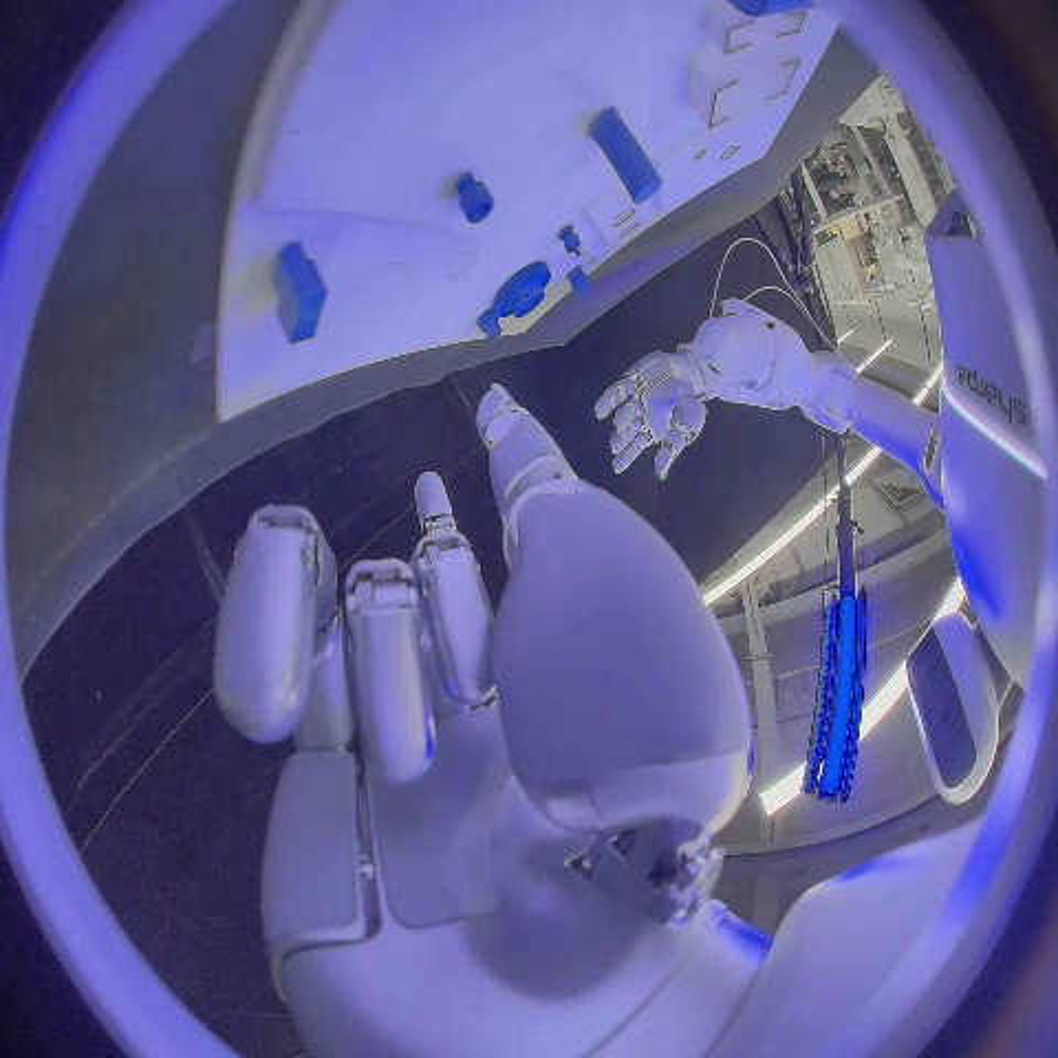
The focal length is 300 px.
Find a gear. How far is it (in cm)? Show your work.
Location: (519, 294)
Edges: (484, 332), (548, 268)
Size in the image = √((548 - 484)² + (332 - 268)²) = 91 px
Physical size ≈ 7.8 cm
Distance = focal length · physical size / size in the image = 300 · 7.8 / 91 = 25.7 cm
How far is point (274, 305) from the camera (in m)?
0.09
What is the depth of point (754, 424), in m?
1.00
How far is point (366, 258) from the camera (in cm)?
10.8
